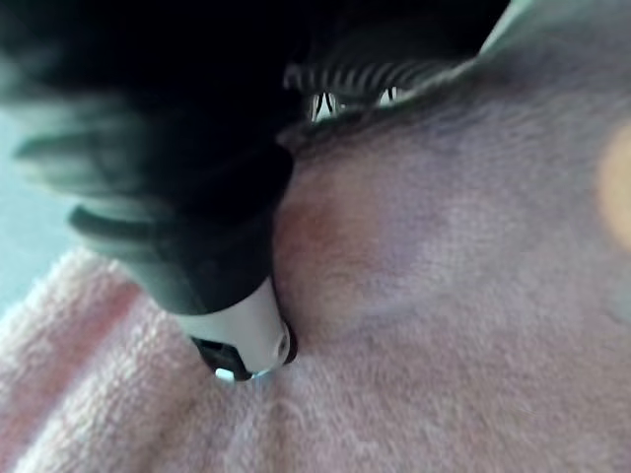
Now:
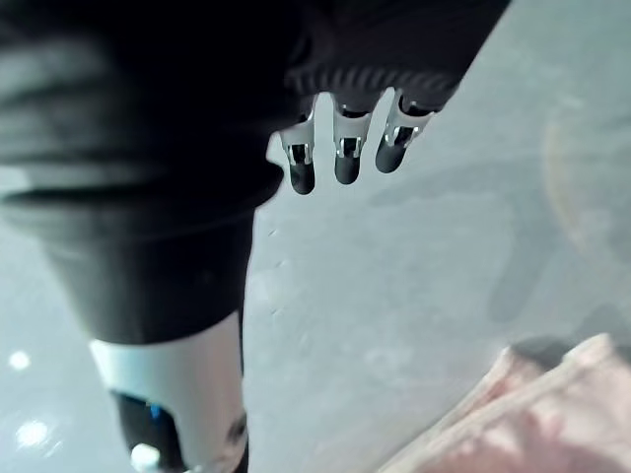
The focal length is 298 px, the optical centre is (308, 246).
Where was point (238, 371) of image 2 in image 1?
on the gripper
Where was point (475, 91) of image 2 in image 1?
out of view
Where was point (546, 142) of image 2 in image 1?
out of view
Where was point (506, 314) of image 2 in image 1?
out of view
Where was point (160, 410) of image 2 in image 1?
on the gripper
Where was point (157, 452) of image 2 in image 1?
on the gripper
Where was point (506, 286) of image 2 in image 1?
out of view
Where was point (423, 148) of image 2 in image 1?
out of view
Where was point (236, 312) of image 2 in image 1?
on the gripper
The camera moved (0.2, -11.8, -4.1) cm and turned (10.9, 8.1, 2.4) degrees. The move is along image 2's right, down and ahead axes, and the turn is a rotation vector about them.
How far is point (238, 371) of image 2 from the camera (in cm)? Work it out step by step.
In image 1: it moves with the camera, so can't triangulate
Estimated depth ≈ 7.3 cm
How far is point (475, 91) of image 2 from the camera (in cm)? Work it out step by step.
In image 1: out of view, so can't triangulate
Estimated depth ≈ 24.9 cm
